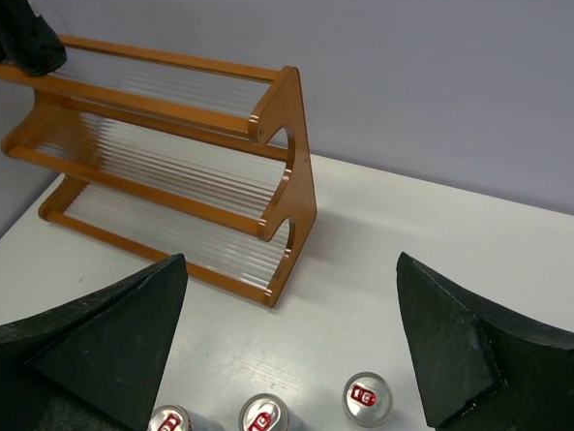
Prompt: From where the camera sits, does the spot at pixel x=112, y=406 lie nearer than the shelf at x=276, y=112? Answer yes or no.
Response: yes

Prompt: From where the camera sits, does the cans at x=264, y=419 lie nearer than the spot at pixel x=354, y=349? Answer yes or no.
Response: yes

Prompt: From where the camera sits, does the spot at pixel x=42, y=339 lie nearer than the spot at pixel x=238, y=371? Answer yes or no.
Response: yes

